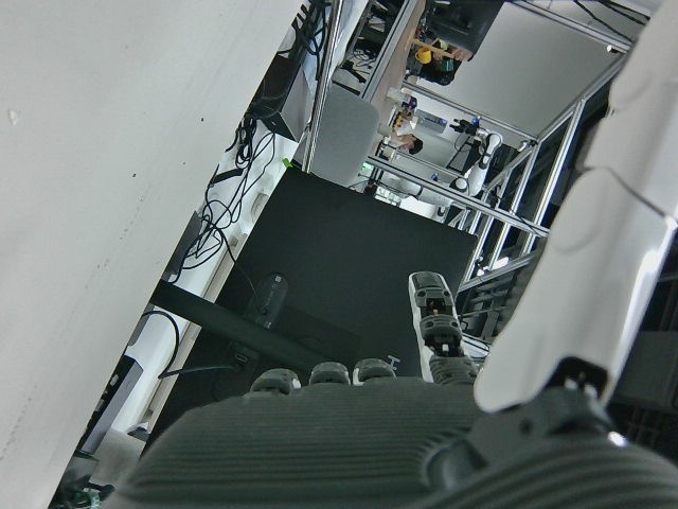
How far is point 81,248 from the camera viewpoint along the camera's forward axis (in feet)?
1.186

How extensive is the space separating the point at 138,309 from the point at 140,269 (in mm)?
54

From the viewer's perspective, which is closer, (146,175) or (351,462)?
(351,462)

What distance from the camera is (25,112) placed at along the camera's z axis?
0.258 m

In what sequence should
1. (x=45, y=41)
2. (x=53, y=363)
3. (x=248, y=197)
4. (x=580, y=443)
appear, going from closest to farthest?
(x=580, y=443)
(x=45, y=41)
(x=53, y=363)
(x=248, y=197)

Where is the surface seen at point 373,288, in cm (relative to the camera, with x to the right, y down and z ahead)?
(4.8, 4.5, 71.2)

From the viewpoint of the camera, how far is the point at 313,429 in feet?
0.281

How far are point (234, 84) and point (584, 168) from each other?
47.8 centimetres

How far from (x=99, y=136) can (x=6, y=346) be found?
15.2 cm

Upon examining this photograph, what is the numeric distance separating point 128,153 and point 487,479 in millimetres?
366

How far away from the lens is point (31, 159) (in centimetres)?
27.6

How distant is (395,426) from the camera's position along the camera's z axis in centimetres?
8.6

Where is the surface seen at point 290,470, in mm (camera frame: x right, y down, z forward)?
(-8, 34, 78)

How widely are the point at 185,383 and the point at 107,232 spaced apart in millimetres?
360

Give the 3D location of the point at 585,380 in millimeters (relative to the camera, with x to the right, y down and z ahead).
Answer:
(38, 19, 76)

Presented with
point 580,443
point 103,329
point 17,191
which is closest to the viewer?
point 580,443

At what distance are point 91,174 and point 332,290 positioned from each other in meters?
0.421

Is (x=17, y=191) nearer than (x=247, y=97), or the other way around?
(x=17, y=191)

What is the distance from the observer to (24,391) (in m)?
0.366

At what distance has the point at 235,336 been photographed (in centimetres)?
60.6

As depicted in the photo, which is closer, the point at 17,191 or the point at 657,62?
the point at 657,62

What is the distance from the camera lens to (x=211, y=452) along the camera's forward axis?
0.266 ft

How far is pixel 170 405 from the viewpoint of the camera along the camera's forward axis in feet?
2.239
